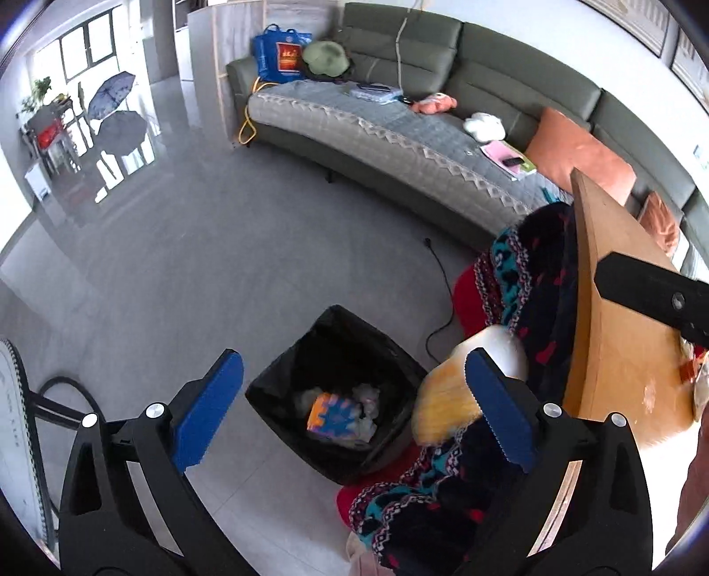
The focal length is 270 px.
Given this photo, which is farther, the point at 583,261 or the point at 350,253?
the point at 350,253

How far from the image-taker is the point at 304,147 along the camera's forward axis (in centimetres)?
112.5

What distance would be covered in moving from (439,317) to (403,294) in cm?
15.6

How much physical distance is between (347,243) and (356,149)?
37.8 cm

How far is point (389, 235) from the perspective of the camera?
45.02 inches

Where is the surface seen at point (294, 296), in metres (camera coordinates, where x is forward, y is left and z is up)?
(0.943, 0.219, -0.046)

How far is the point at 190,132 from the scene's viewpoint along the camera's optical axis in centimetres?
160.5

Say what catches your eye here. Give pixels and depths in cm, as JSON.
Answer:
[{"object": "cube", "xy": [333, 414], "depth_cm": 69.1}, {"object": "black-lined bin", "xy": [390, 350], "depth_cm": 64.3}, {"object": "grey floor", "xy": [222, 248], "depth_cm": 102.3}]

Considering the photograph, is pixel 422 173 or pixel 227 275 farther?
pixel 227 275

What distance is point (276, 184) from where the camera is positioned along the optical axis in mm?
1266

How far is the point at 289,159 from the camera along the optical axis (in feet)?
4.551

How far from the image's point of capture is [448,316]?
3.161ft

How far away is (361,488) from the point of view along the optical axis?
48.1 cm

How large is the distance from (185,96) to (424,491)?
3.446 meters

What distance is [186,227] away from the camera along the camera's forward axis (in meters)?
1.071

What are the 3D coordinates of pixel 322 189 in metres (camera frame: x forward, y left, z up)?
(1.266, 0.165, 0.449)

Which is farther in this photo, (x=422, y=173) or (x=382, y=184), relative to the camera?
(x=382, y=184)

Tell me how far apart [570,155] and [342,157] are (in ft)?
3.243
